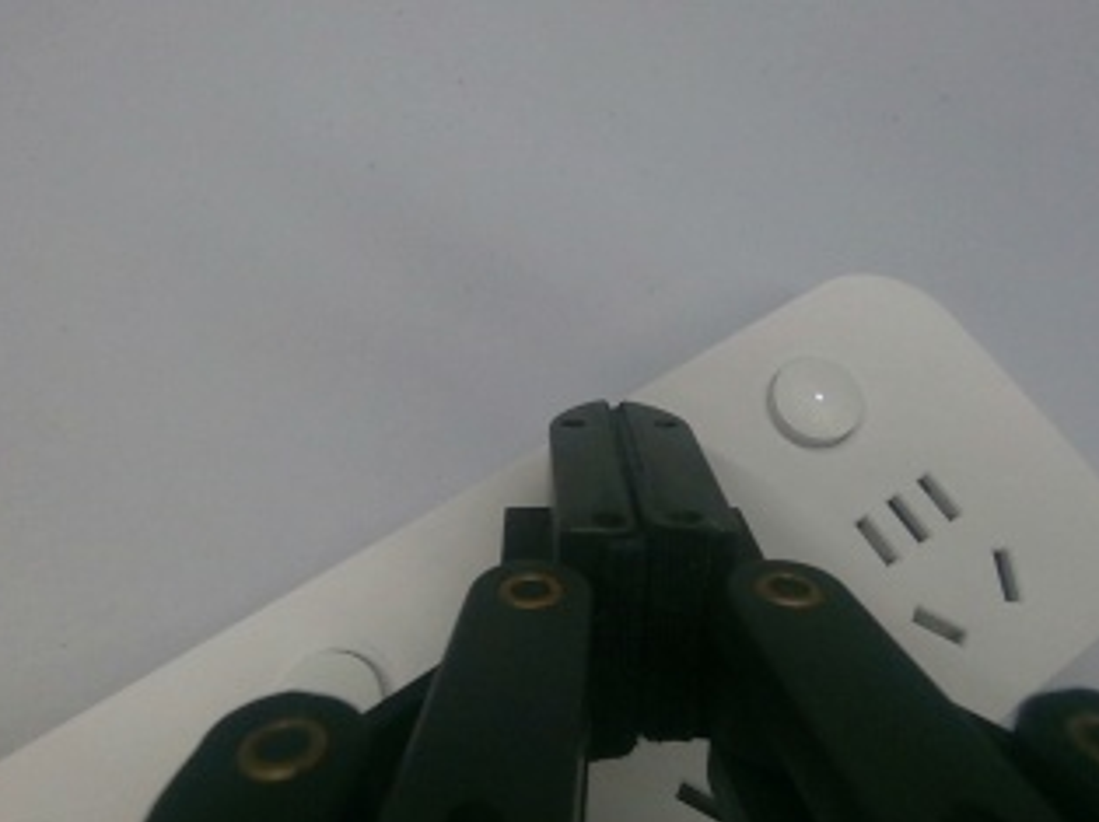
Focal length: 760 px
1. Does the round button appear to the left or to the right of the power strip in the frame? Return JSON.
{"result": "left"}
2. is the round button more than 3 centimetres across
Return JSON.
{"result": false}
